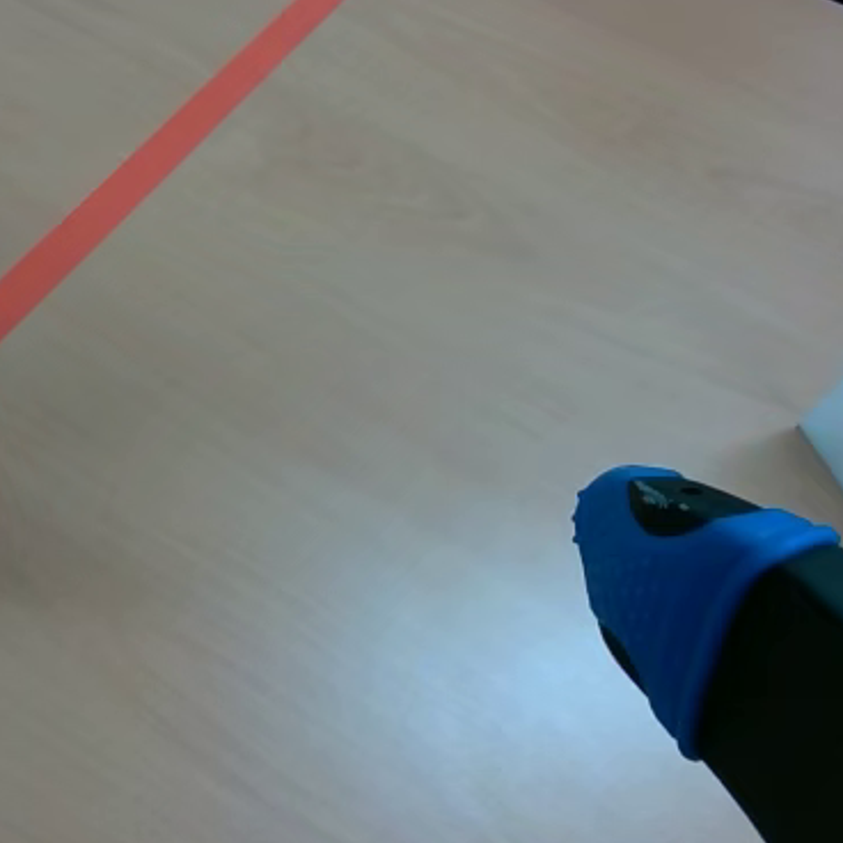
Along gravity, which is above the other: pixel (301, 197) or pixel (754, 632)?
pixel (754, 632)

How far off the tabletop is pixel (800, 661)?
~8.8 inches

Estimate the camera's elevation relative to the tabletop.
~11.7 inches

